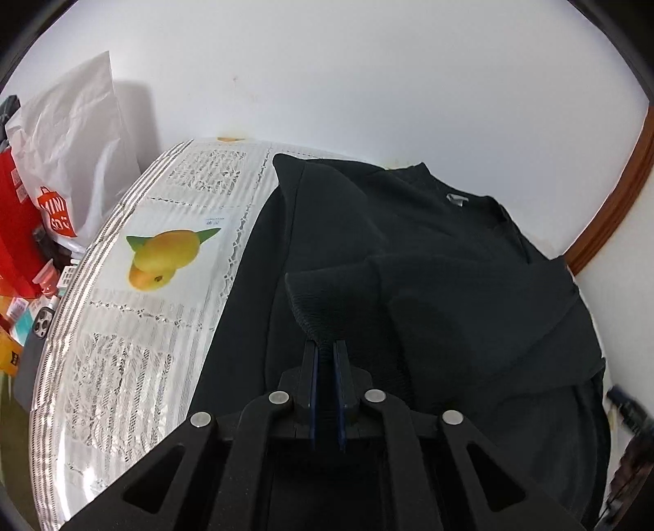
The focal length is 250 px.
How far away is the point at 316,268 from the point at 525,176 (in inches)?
18.09

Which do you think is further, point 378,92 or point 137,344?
point 378,92

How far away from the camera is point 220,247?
0.579ft

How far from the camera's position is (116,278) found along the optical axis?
13.7cm

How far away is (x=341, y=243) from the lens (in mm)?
158

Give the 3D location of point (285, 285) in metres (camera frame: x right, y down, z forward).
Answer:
(-0.022, 0.001, 0.137)

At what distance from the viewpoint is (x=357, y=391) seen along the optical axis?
0.081 meters

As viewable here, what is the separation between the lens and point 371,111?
0.276 metres

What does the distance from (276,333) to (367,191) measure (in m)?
0.178

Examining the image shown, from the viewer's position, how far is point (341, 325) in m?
0.131

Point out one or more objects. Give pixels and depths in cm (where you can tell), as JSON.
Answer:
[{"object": "phone", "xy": [41, 323]}, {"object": "red box", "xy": [16, 229]}, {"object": "white shopping bag", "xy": [70, 163]}, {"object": "grey label", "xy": [457, 198], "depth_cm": 30.3}, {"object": "sleeve", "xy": [315, 302], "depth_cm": 13.4}, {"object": "white fruit-print cloth", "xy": [135, 327], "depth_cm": 12.4}]

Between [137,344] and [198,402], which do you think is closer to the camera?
[198,402]

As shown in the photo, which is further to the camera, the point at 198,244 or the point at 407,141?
the point at 407,141

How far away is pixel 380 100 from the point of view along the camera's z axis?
0.858ft

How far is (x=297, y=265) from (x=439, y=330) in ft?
0.330

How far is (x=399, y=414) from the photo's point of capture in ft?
0.220

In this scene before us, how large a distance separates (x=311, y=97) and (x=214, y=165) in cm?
15.3

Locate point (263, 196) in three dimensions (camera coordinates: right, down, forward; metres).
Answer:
(-0.059, -0.084, 0.224)
